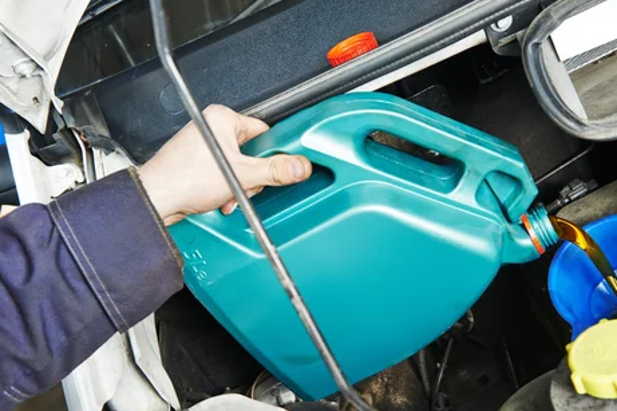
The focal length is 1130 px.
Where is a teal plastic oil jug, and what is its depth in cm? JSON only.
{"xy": [366, 238], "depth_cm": 87.2}
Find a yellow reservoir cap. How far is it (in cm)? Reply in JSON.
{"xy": [614, 359], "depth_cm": 73.1}
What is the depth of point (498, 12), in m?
0.842
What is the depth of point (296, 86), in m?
0.873
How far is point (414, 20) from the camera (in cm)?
86.0
